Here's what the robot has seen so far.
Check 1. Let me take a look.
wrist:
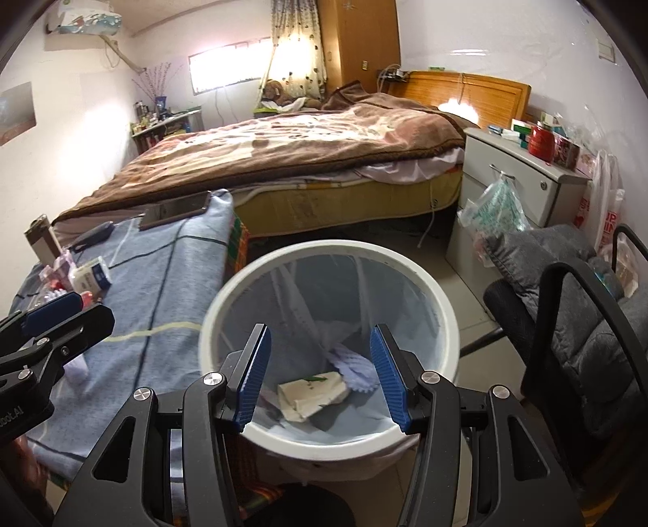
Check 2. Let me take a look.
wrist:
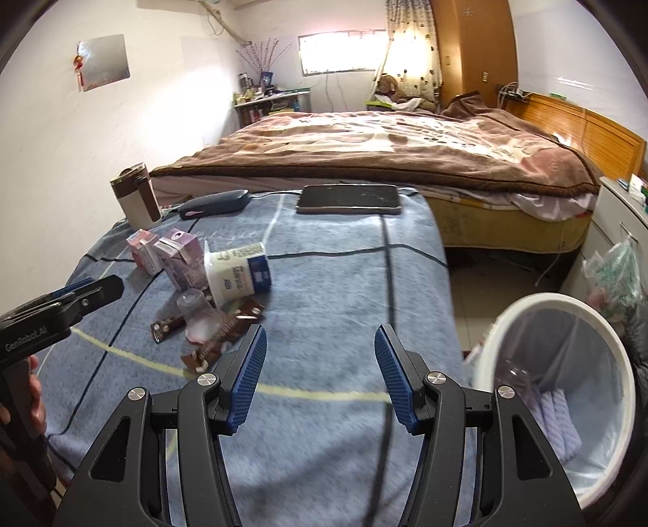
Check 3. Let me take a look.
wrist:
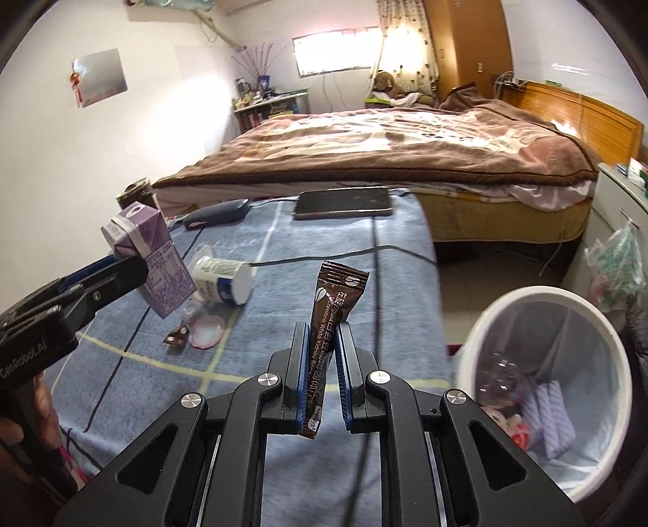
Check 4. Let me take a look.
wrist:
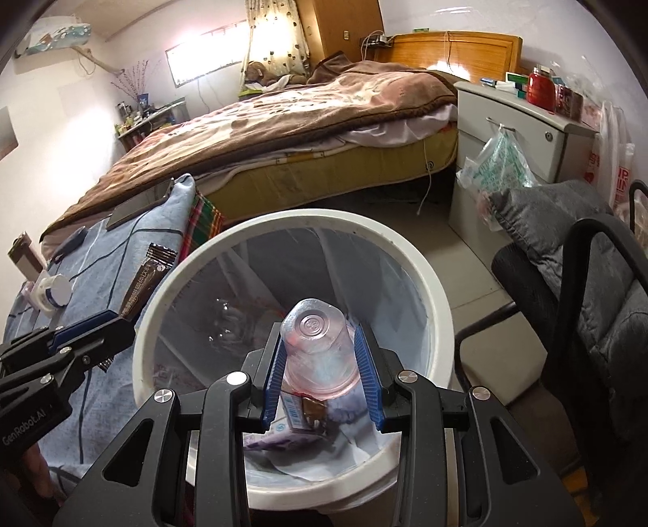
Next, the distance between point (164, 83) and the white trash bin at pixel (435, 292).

Roughly 316.2 cm in a straight line.

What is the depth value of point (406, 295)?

I'd estimate 18.3 cm.

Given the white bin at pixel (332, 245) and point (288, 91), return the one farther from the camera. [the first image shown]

Point (288, 91) is farther.

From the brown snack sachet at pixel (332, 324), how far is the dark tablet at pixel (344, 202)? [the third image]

Around 30.7 cm.

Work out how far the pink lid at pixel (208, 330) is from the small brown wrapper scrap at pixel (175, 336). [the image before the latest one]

My estimate is 4.1 cm.

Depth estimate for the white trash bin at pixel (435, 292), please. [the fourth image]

It's about 14.8 cm away.

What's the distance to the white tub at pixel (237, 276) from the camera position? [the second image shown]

22.6 cm from the camera.

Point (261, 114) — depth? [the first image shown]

Point (261, 114) sits about 218.0 cm away.

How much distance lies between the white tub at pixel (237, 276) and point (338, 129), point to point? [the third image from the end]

Estimated: 116.0 cm.

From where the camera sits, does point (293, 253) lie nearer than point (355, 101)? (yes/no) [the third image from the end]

Yes

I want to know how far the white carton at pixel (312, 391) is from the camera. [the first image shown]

Somewhere near 29.2 cm.

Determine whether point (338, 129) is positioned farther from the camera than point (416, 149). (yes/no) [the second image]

Yes

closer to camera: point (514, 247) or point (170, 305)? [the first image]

That would be point (170, 305).

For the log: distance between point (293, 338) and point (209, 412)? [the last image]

Estimated: 4.7 cm.

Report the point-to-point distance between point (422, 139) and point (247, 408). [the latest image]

Roughly 82.4 cm in a straight line.

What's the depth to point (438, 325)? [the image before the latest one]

That's 21.1 cm.

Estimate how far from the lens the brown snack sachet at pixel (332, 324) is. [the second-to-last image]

Approximately 11.9 cm.

